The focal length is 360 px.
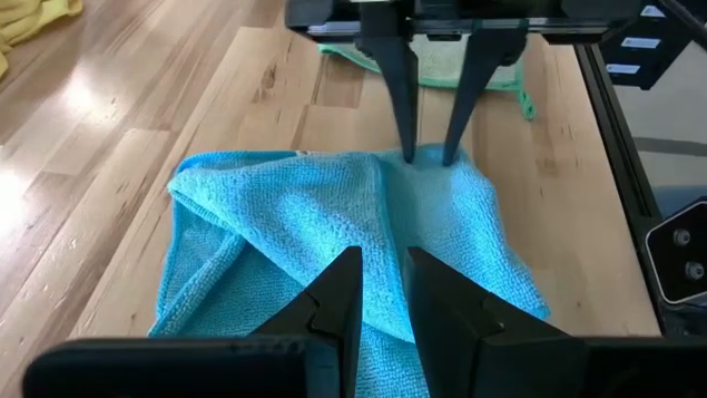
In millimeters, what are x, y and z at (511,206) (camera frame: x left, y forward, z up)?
(-105, 239, -5)

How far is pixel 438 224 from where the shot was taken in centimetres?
21.4

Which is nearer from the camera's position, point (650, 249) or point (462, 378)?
point (462, 378)

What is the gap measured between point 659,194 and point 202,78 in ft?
1.199

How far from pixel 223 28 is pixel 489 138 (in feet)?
0.933

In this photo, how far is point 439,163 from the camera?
240 millimetres

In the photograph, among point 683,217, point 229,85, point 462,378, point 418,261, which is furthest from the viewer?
point 229,85

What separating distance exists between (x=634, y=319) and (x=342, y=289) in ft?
0.672

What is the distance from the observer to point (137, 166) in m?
0.267

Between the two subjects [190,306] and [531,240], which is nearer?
[190,306]

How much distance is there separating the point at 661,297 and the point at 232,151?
0.946 ft

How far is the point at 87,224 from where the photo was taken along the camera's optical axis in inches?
9.40

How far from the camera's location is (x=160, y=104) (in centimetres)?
30.4

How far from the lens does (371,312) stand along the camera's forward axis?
180mm

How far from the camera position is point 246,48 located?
346 mm

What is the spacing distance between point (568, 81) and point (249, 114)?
271 mm

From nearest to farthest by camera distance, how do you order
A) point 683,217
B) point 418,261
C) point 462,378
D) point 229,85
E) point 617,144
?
1. point 462,378
2. point 418,261
3. point 683,217
4. point 617,144
5. point 229,85

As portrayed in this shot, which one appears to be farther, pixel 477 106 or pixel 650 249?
pixel 477 106

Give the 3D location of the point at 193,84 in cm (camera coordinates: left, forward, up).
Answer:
(14.2, 31.9, 10.1)

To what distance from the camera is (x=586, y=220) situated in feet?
0.761

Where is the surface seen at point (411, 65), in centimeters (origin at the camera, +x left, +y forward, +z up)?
(-3.3, 20.3, 7.5)

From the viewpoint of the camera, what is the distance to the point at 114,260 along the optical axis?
0.732 feet

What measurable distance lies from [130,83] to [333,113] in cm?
18.8
